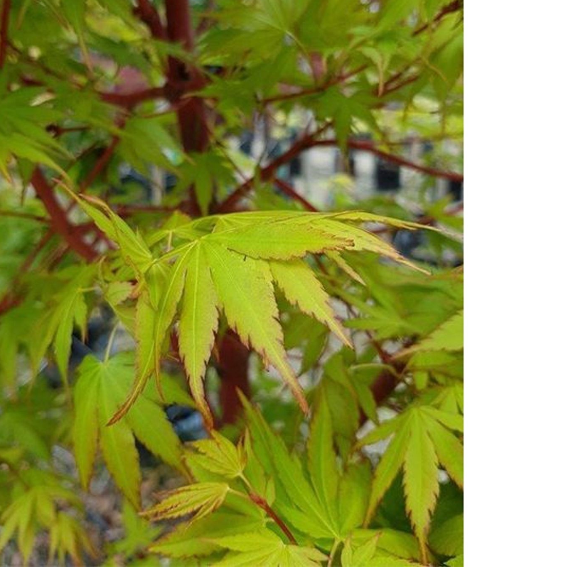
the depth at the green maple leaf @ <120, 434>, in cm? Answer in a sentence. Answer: The green maple leaf @ <120, 434> sits 40.4cm from the camera.
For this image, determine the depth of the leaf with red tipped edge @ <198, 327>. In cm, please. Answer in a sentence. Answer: The estimated depth of the leaf with red tipped edge @ <198, 327> from the camera is 35.4cm.
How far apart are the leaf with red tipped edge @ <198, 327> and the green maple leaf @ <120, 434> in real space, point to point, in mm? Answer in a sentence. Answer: As the crow flies, the leaf with red tipped edge @ <198, 327> to the green maple leaf @ <120, 434> is 72mm.
